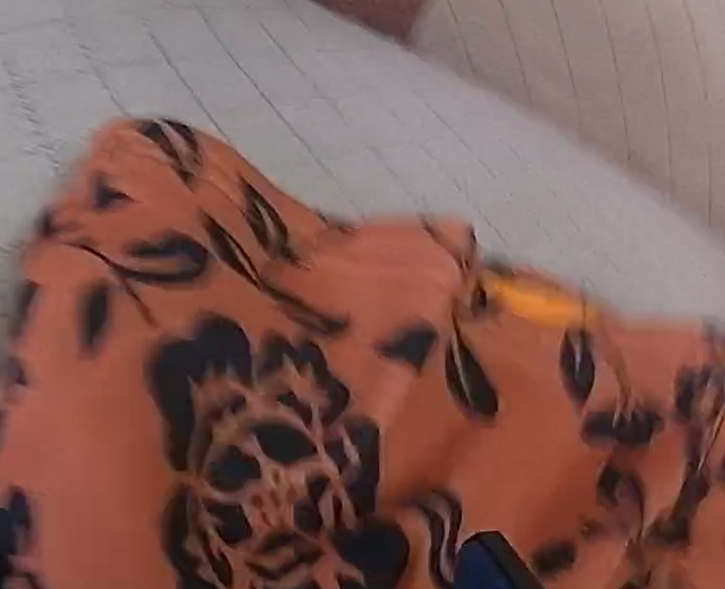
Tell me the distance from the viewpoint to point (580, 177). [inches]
Somewhere near 16.2 inches.

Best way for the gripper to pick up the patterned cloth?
Pinch a raised fold gently.

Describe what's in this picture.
A rumpled orange cloth with a dark floral print lies on a pale, lined surface, with a bit of yellow and a dark blue object partly in view.

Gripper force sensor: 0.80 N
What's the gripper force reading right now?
The gripper force reads 0.80 N.

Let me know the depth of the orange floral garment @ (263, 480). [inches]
I'd estimate 5.3 inches.

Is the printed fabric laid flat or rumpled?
It's rumpled, with loose folds.

